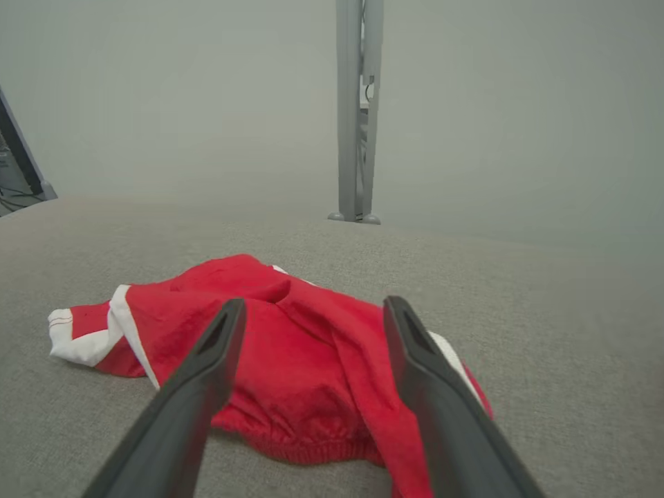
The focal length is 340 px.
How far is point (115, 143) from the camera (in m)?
0.89
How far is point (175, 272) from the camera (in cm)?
34.7
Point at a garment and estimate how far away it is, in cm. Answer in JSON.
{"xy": [315, 409], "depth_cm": 16.9}
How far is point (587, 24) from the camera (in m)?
0.45
